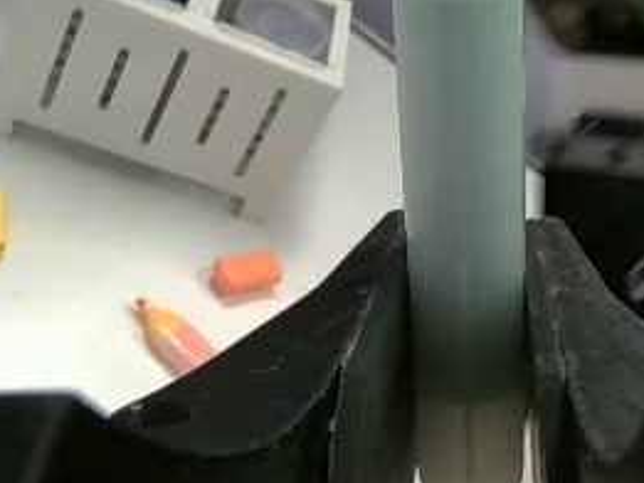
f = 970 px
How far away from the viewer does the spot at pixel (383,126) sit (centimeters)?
Approximately 81.6 cm.
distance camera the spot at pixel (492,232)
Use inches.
Somewhere near 4.3 in.
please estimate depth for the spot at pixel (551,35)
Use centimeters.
Roughly 27.6 cm from the viewpoint.
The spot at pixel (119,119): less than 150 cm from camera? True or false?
true
